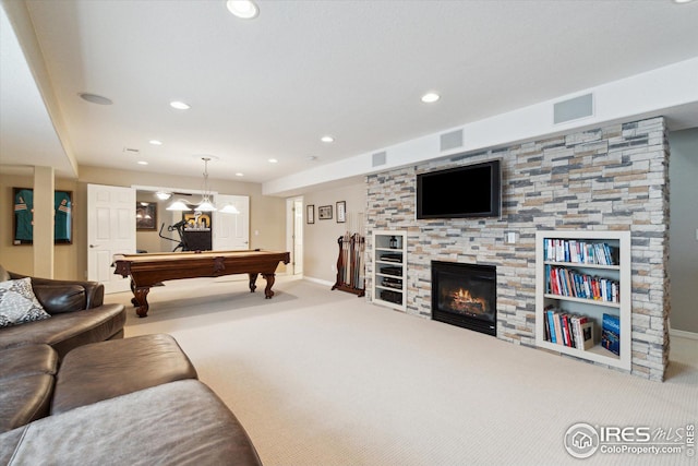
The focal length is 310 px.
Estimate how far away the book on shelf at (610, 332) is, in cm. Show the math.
Edge pixels: (612, 314), (611, 352)
True span: about 34.5 cm
Span in the image = sqrt((612 - 611)^2 + (352 - 314)^2) = 38 px
Depth = focal length * true span / span in the image = 310 * 34.5 / 38 = 281.4 cm
